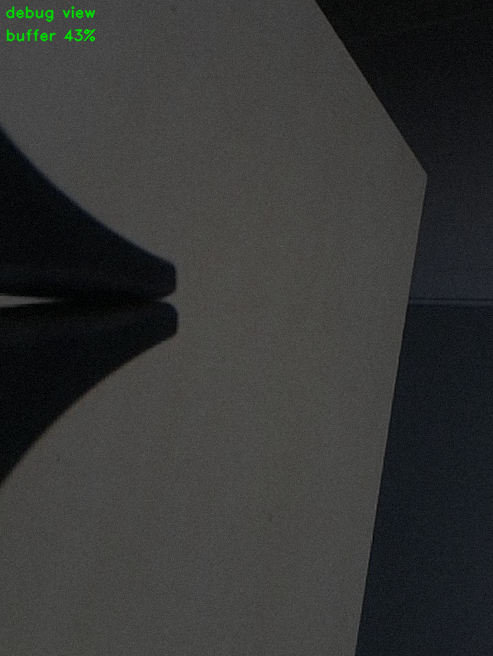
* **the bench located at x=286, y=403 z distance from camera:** 55 centimeters
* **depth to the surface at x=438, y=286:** 109 centimeters
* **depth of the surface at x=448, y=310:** 106 centimeters
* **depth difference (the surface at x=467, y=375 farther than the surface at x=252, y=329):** 50 centimeters
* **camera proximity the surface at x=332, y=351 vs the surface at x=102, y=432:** The surface at x=102, y=432
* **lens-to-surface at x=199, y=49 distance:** 43 centimeters
